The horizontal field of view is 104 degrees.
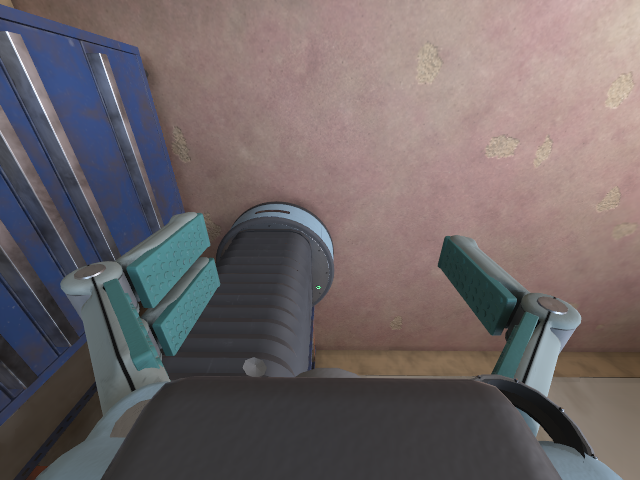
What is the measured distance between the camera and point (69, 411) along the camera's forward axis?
1038mm

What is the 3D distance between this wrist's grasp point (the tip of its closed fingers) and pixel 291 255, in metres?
0.687

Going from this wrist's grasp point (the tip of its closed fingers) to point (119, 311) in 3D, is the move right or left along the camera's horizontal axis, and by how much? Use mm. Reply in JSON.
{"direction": "left", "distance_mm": 54}

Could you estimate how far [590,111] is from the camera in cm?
96.6

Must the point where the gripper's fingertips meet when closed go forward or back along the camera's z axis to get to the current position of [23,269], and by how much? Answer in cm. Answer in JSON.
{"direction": "forward", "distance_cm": 33.0}

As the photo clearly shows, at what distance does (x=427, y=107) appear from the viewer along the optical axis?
3.180 feet

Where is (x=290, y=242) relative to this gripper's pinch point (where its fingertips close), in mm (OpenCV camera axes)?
(-107, 3, 752)

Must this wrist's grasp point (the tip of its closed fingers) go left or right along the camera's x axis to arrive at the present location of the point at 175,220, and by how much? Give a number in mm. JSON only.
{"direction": "left", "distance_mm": 68}

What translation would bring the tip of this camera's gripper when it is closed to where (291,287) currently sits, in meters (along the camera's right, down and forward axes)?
(-0.081, 0.125, 0.553)

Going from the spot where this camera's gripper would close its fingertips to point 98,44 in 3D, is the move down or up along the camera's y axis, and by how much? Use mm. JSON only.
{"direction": "up", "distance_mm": 520}

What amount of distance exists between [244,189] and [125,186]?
0.464 meters

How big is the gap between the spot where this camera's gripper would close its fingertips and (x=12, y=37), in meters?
0.734

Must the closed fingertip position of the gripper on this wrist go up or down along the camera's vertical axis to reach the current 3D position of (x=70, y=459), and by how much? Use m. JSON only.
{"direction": "down", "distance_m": 0.024}

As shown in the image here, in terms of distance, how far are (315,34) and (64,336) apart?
111.5 cm

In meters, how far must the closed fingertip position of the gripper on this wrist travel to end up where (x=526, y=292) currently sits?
0.084

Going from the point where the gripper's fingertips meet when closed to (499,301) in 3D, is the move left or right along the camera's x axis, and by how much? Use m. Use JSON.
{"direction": "right", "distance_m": 0.060}

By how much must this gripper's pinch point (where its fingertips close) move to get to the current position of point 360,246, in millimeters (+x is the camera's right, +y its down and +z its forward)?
(202, 27, 1135)

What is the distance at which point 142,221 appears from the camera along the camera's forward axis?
0.811 metres

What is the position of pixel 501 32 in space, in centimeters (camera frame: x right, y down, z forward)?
(62.3, -71.3, 85.8)

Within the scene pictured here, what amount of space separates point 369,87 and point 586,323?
6.068 feet
